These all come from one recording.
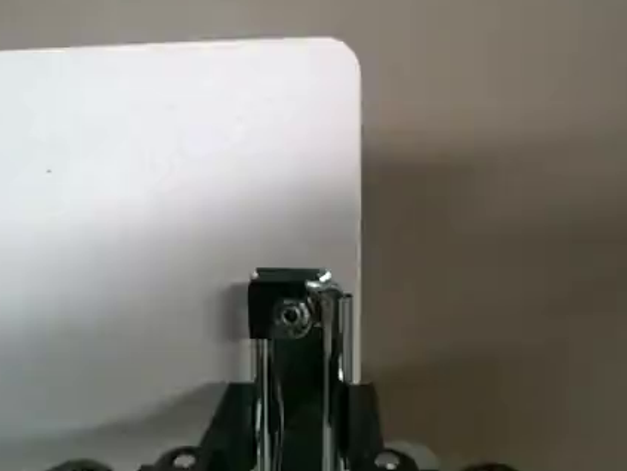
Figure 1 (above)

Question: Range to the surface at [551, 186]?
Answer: 46.0cm

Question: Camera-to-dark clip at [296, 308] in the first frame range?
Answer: 15.1cm

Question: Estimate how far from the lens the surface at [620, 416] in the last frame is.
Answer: 49.4cm

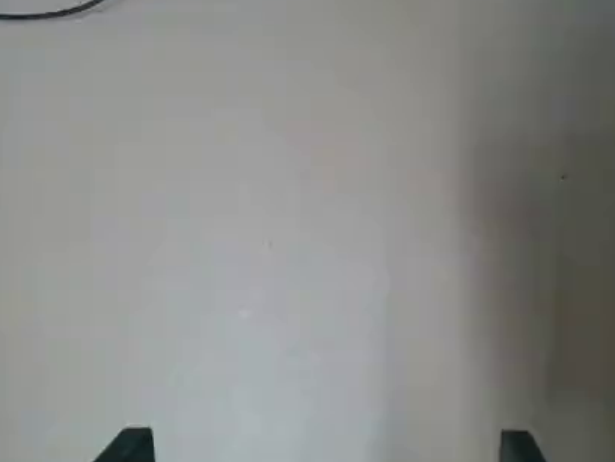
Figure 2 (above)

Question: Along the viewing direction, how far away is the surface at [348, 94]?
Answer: 58.9cm

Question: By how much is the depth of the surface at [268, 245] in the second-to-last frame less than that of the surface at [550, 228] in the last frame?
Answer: 39.4cm

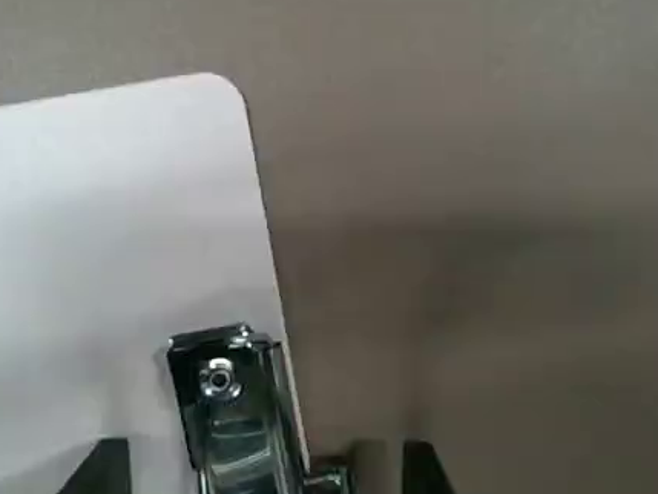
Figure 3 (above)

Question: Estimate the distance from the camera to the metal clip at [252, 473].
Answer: 14.5cm

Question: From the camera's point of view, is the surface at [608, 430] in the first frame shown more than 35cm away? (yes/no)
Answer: yes

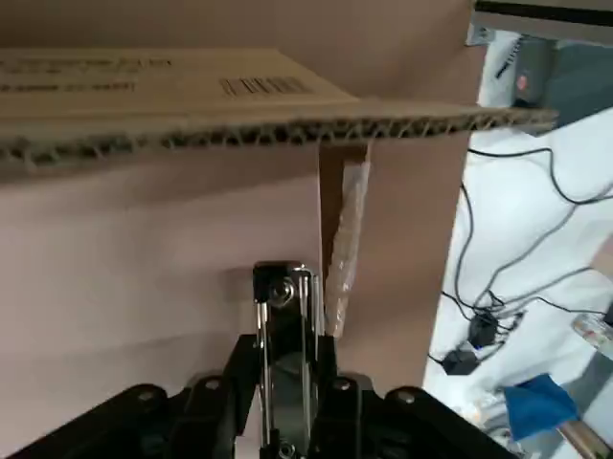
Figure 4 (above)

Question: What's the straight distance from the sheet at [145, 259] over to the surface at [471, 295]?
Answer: 72.1cm

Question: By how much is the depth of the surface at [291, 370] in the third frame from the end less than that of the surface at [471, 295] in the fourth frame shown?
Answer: 15.1cm

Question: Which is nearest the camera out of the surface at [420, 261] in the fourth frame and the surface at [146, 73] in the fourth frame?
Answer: the surface at [146, 73] in the fourth frame

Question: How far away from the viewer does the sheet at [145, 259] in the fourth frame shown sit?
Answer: 16.0cm

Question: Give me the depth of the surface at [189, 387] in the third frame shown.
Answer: 14.2cm

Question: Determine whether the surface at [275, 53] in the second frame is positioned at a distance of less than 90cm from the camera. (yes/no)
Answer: yes

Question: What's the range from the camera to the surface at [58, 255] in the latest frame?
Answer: 15.7cm

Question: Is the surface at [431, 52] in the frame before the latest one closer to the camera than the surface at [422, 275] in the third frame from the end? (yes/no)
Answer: yes

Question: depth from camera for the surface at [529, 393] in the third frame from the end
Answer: 56.2cm

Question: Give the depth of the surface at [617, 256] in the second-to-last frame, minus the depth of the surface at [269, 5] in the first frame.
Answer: -28.8cm

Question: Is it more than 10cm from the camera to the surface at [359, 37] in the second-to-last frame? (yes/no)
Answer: yes

